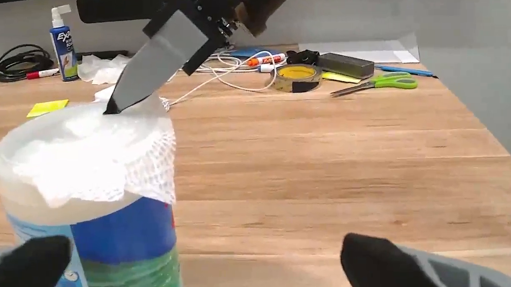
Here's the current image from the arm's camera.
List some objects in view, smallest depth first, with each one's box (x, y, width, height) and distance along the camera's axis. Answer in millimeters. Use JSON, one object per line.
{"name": "green scissors", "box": [330, 72, 88, 25], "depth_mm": 839}
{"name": "yellow tape roll", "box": [273, 65, 48, 28], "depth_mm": 844}
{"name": "blue spray bottle", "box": [50, 5, 28, 76], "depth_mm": 1006}

